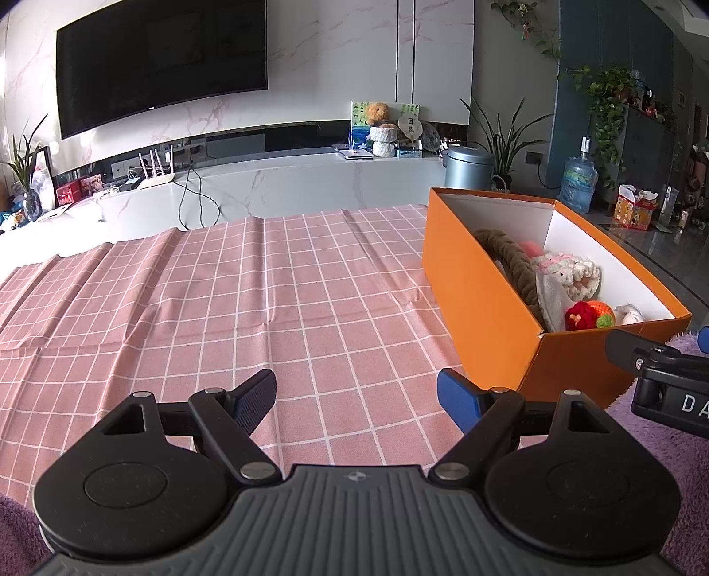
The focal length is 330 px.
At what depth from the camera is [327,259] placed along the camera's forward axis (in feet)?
1.60

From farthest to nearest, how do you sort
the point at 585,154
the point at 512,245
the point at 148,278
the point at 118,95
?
the point at 585,154, the point at 118,95, the point at 148,278, the point at 512,245

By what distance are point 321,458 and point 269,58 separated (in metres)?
1.76

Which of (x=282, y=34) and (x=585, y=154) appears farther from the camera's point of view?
(x=585, y=154)

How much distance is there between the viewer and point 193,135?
143.5cm

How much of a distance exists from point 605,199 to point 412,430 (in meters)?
2.83

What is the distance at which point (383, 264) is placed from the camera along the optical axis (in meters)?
0.47

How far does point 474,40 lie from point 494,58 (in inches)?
7.20

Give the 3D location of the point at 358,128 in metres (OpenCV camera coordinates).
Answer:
(0.008, -0.909, 1.620)

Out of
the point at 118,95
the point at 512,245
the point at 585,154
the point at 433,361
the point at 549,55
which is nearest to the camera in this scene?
the point at 433,361

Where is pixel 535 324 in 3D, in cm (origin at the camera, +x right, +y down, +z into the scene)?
(11.1, 1.7, 18.5)

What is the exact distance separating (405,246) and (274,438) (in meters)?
0.37

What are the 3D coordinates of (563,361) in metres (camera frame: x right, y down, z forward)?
(0.143, 0.044, 0.195)

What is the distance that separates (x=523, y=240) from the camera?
1.509 feet

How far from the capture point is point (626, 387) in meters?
0.23

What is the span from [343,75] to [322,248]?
1.43 metres

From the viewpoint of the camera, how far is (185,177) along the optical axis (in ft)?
4.46

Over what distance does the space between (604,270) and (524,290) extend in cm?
14.4

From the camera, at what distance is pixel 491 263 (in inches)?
9.52

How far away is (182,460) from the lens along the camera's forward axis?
5.7 cm

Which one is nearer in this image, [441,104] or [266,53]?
[266,53]

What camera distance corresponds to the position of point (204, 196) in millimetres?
1401

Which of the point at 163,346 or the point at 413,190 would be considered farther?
the point at 413,190
